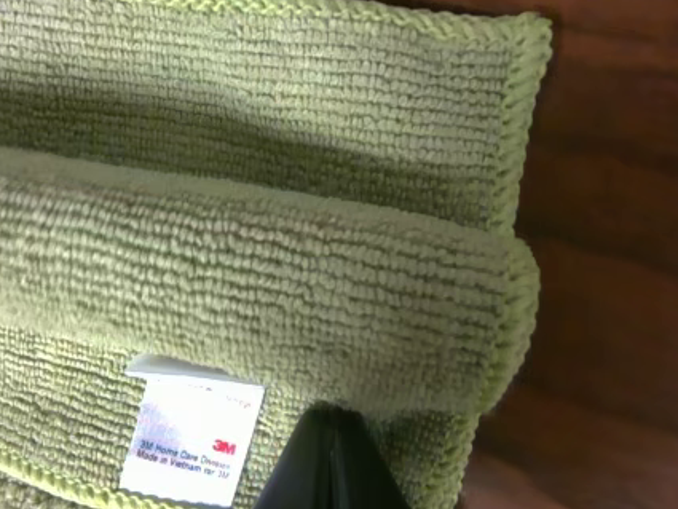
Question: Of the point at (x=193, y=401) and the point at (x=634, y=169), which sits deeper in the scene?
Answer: point at (x=193, y=401)

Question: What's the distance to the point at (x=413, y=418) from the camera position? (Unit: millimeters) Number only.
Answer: 89

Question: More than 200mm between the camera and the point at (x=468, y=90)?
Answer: No.

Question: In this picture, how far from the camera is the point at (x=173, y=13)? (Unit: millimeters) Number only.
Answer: 89

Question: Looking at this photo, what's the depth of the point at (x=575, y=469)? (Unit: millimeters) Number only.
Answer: 90

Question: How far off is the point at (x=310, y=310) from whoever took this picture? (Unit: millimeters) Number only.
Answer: 76

